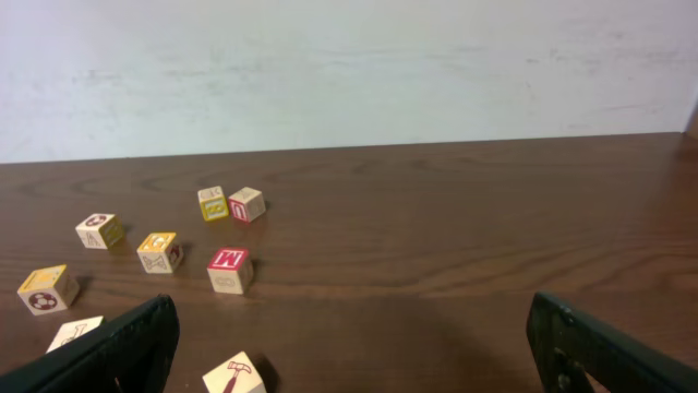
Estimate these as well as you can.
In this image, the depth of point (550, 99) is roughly 57.3cm.
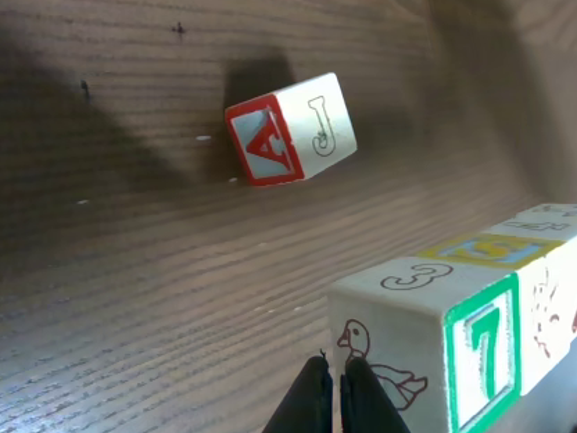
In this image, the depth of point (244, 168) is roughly 16.9cm.
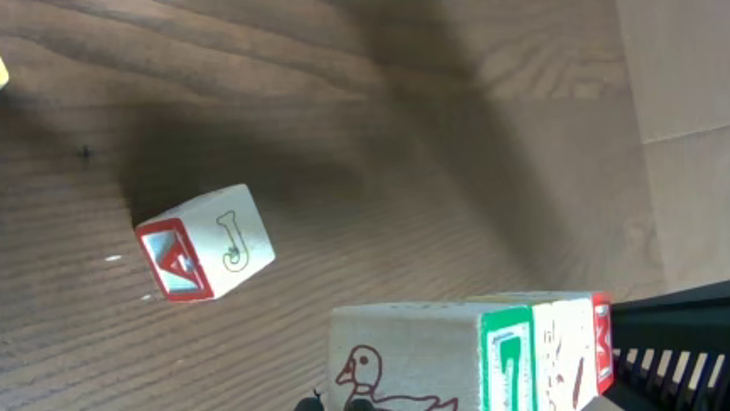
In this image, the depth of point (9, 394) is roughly 14.8cm.
